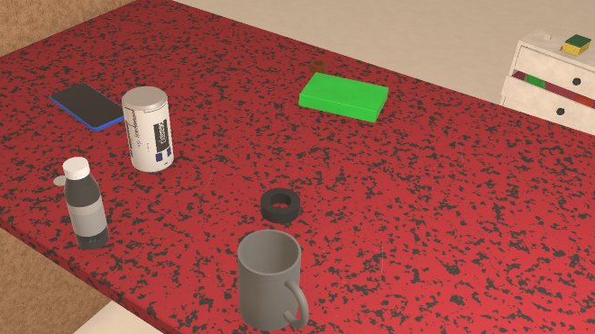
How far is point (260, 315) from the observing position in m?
0.67

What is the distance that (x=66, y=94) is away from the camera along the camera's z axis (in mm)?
1073

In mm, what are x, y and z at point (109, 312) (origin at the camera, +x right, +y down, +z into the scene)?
(-579, 450, 1786)

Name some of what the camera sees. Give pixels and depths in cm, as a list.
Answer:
- can (148, 129): 86.0 cm
- box (343, 96): 107.3 cm
- nut (317, 66): 118.0 cm

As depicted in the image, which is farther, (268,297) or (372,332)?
(372,332)

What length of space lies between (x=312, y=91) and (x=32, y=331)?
106.8 centimetres

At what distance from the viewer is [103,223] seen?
2.521 ft

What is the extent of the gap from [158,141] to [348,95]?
37.4 cm

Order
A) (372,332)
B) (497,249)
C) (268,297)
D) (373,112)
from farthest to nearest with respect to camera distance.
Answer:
1. (373,112)
2. (497,249)
3. (372,332)
4. (268,297)

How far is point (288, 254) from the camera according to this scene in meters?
0.69

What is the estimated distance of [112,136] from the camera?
987mm

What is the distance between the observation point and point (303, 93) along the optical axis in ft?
3.54

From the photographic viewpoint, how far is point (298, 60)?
123.2 cm

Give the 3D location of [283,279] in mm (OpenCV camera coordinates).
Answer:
(-15, 123, 638)

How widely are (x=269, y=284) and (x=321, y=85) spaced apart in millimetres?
548

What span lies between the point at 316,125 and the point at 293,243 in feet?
1.31

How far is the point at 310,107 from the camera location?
3.552ft

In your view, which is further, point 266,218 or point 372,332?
point 266,218
